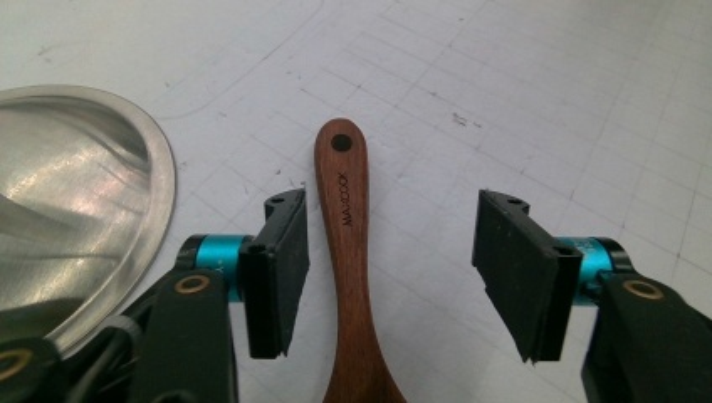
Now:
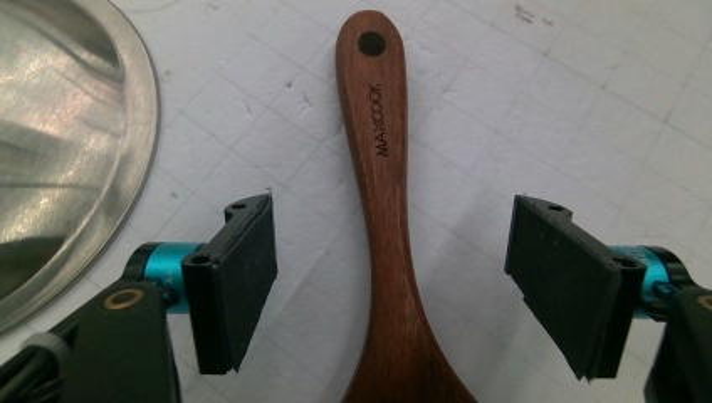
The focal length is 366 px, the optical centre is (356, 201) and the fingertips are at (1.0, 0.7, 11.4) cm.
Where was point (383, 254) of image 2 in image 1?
[346, 301]
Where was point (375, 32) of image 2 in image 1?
[344, 134]
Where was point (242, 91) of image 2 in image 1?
[242, 177]
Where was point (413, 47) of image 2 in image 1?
[375, 144]
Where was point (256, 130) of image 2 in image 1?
[251, 206]
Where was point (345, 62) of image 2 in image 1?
[321, 156]
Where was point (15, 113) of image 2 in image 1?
[64, 196]
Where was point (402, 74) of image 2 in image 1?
[364, 165]
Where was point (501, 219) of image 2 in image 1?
[445, 275]
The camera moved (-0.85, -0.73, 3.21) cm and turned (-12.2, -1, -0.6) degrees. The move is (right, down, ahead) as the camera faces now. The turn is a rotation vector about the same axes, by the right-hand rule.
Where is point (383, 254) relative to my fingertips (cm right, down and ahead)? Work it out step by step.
In image 1: (346, 301)
Lens distortion: small
With the camera's turn undone = (346, 301) rotated by (12.2, 1, 0.6) degrees = (352, 221)
Shift in y = 221 - 254 = -33 px
Pixels from centre = 221 - 201 = 20 px
Depth = (focal length × move down - pixels from centre × move ahead) / shift = (366 × (-0.73) - 20 × 3.21) / (-33) = (-267.18 - 64.2) / (-33) = -331.38 / (-33) = 10.0 cm
Right of the camera = (x - centre x) × depth / focal length = (383 - 356) × 10.0 / 366 = 0.7 cm
Down from the camera = (y - centre y) × depth / focal length = (254 - 201) × 10.0 / 366 = 1.4 cm
Offset = (right, down, depth) - fingertips = (0.7, 1.4, 10.0) - (1.0, 0.7, 11.4) = (-0.3, 0.7, -1.4) cm
Between the fingers? yes
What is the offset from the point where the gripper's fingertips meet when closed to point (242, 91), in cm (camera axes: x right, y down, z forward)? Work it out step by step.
In image 1: (242, 177)
Lens distortion: small
With the camera's turn undone = (242, 177) rotated by (12.2, 1, 0.6) degrees = (245, 96)
Shift in y = 96 - 91 = 5 px, too small to triangulate
Estimated depth ≈ 13.0 cm
Right of the camera = (x - centre x) × depth / focal length = (242 - 356) × 13.0 / 366 = -4.0 cm
Down from the camera = (y - centre y) × depth / focal length = (91 - 201) × 13.0 / 366 = -3.9 cm
Offset = (right, down, depth) - fingertips = (-4.0, -3.9, 13.0) - (1.0, 0.7, 11.4) = (-5.0, -4.6, 1.6) cm
Between the fingers? no
